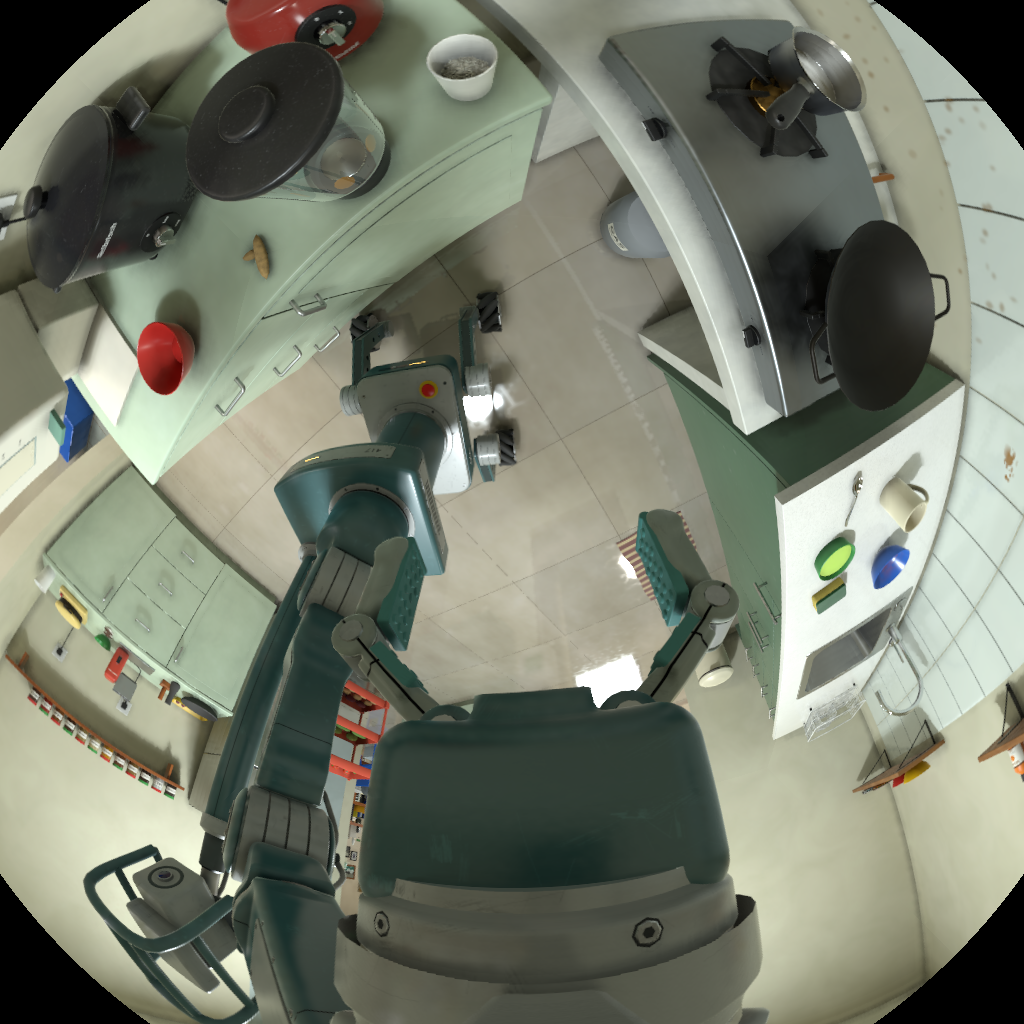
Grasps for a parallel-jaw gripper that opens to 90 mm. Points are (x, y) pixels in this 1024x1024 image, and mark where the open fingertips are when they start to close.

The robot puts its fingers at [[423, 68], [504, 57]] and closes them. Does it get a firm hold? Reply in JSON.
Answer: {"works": true}

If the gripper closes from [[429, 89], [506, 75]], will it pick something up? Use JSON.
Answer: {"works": true}

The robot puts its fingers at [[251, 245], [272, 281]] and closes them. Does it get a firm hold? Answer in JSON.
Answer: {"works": true}

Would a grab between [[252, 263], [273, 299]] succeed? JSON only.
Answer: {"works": false, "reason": "slips"}

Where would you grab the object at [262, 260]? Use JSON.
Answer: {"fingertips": [[253, 273], [272, 234]]}

